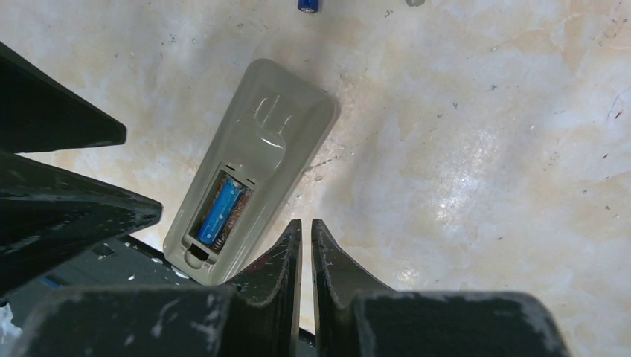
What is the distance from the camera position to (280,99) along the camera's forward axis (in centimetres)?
16.2

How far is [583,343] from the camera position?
0.166 metres

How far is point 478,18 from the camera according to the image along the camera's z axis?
14.6 centimetres

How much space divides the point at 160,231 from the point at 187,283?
39mm

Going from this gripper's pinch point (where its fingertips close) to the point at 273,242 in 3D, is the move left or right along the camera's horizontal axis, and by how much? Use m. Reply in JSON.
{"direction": "left", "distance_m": 0.021}

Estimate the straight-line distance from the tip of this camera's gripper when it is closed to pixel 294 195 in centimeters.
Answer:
3.8

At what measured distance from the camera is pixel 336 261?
9.4 centimetres

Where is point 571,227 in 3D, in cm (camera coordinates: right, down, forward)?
(12.5, 2.3, 15.6)

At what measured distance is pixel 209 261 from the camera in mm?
180

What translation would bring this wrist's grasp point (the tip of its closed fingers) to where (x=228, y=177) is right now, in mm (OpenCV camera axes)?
(-42, -22, 20)

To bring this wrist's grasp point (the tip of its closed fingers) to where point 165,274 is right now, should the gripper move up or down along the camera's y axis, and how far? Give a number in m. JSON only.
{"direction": "down", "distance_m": 0.042}

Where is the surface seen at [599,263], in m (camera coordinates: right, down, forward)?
(0.139, 0.041, 0.156)

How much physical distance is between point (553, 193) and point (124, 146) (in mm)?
243

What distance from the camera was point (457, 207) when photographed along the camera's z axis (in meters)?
0.166

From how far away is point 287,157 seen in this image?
0.162 metres

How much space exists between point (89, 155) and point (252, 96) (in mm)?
127

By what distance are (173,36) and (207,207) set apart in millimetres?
98

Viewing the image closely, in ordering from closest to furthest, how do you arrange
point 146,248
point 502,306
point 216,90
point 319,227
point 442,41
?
point 502,306 → point 319,227 → point 442,41 → point 216,90 → point 146,248

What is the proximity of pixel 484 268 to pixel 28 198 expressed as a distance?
0.192 metres

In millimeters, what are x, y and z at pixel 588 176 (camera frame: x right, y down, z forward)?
(128, -2, 149)

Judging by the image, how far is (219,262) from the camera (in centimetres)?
18.0

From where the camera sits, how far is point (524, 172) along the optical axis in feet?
0.509

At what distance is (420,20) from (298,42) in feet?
0.199

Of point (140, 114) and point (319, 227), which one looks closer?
point (319, 227)

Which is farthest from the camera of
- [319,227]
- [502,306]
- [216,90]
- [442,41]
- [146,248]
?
[146,248]

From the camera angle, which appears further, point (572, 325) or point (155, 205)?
point (572, 325)

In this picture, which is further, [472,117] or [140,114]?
[140,114]
